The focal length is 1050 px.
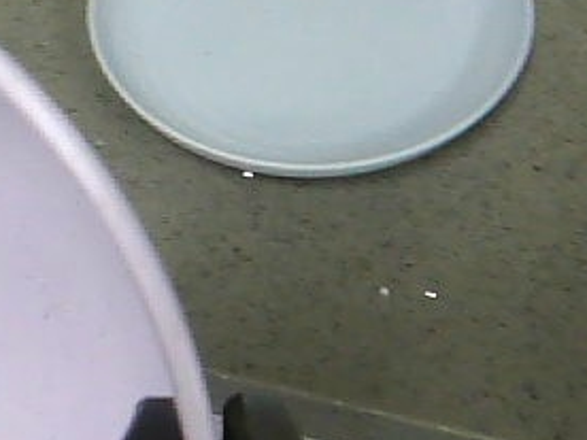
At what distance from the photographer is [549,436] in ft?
1.421

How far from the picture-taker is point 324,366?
0.450m

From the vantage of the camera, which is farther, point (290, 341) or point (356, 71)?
point (356, 71)

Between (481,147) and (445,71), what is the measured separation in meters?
0.047

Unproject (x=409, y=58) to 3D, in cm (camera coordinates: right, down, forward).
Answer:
(5.9, -8.3, 54.6)

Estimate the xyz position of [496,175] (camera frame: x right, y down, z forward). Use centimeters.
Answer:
(9.6, -2.1, 51.1)

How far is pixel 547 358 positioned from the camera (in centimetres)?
45.3

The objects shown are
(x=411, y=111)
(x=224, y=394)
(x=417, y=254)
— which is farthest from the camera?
(x=411, y=111)

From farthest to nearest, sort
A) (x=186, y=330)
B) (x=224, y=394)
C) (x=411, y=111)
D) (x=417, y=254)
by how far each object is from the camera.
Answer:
(x=411, y=111), (x=417, y=254), (x=224, y=394), (x=186, y=330)

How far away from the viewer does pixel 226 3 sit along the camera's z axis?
563 mm

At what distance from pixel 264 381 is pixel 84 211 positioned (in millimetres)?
311

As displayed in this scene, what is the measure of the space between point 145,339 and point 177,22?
42.8cm

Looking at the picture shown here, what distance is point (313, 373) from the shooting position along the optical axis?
1.471 ft

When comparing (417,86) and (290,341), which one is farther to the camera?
(417,86)

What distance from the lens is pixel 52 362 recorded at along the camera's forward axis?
0.504ft

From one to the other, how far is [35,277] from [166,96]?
37.5 cm

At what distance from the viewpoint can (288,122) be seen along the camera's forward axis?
0.516 metres

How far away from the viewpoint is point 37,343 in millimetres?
154

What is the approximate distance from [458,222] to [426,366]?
0.255 ft

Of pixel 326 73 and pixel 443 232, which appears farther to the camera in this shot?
pixel 326 73

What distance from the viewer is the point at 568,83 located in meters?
0.547

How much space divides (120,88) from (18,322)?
37.0 centimetres

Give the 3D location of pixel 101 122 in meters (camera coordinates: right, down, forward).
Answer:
(-0.098, -0.050, 0.534)
